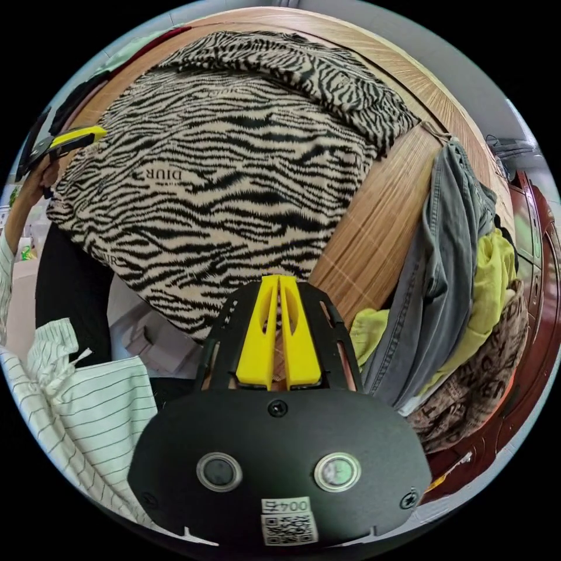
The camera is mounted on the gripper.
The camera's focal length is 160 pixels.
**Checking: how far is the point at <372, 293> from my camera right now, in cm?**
21.8 cm

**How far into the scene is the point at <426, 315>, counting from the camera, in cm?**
16.7 cm

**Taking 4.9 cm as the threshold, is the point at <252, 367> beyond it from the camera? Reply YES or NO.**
YES

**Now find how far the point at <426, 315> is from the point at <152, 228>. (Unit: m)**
0.371 m

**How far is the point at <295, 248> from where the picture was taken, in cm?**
18.6 cm

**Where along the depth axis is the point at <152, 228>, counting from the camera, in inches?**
6.2 in

